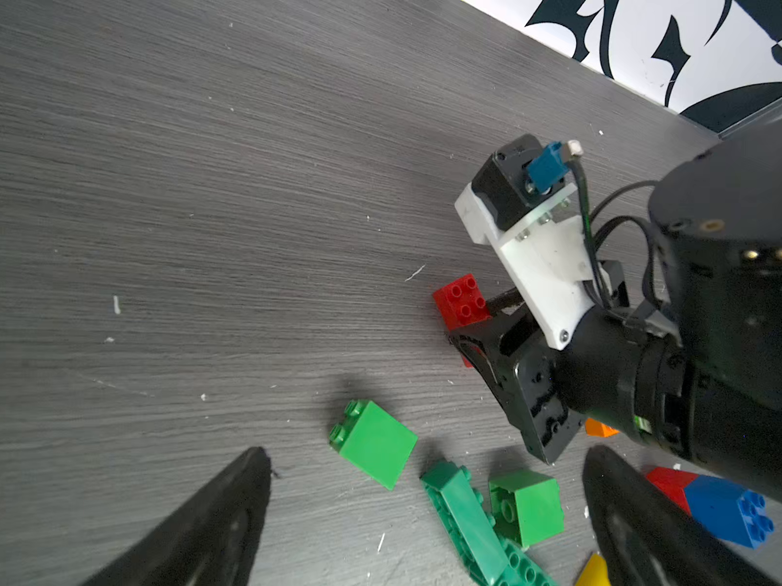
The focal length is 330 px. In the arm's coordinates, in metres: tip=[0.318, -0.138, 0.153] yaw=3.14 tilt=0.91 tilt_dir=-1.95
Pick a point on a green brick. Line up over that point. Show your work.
Green brick: pixel (374, 443)
Going straight down, the gripper lands at: (336, 440)
Error right in the image: about 0.020 m
Error up in the image: about -0.001 m
Image right, in the arm's axes = (cos(yaw), sin(yaw)) = (cos(3.14), sin(3.14)) = (-1.000, 0.002)
Image up, in the arm's axes = (-sin(yaw), cos(yaw)) = (-0.002, -1.000)
Move = error right * image right + error up * image up = 0.020 * (-1.000, 0.002) + (-0.001) * (-0.002, -1.000) = (-0.020, 0.001) m
New position = tip + move = (0.318, -0.138) + (-0.020, 0.001) = (0.298, -0.137) m
Distance to move = sqrt((-0.020)^2 + 0.001^2) = 0.02002 m
Lined up to begin with (within 0.02 m)? 0.02002 >= 0.02, so no
